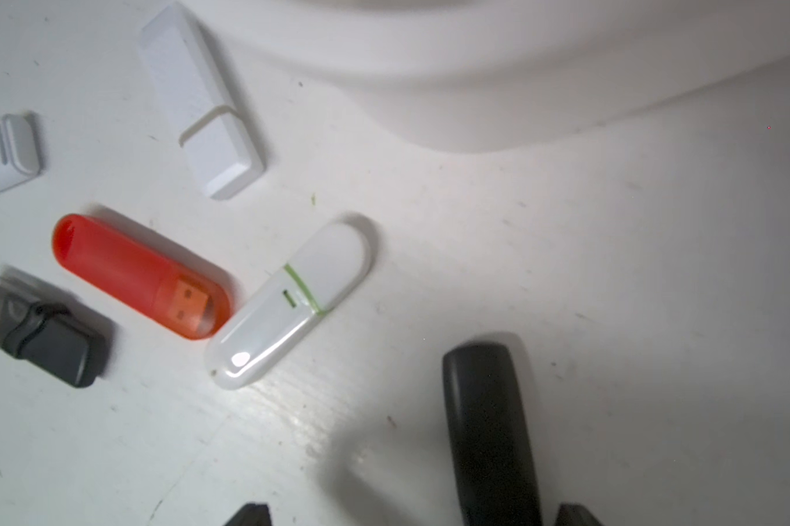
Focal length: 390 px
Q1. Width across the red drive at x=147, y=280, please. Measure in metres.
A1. Somewhere near 0.017 metres.

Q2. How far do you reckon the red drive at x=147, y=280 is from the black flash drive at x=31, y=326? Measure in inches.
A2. They're about 1.8 inches apart.

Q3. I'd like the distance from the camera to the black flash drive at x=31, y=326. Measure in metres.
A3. Close to 0.123 metres.

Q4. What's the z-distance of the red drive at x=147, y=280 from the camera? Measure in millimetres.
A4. I'd say 113 millimetres.

